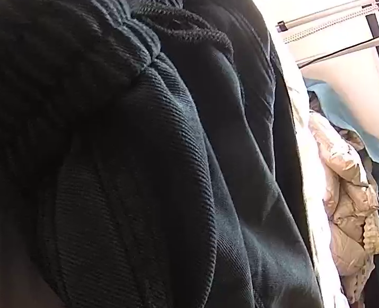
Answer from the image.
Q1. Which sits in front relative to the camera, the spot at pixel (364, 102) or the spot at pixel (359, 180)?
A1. the spot at pixel (359, 180)

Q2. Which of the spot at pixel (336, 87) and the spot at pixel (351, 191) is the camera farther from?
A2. the spot at pixel (336, 87)

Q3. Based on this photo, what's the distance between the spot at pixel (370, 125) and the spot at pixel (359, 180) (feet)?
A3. 1.6 ft

